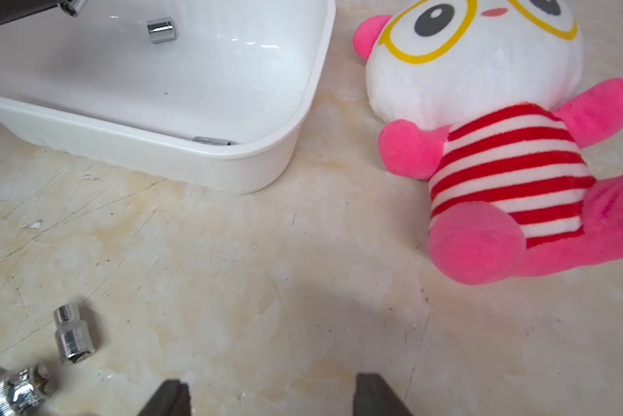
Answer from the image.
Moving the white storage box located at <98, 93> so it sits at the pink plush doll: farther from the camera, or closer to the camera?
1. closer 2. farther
1. closer
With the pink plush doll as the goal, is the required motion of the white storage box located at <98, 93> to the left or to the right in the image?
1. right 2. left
1. right
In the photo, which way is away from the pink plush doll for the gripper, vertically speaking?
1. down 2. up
1. down
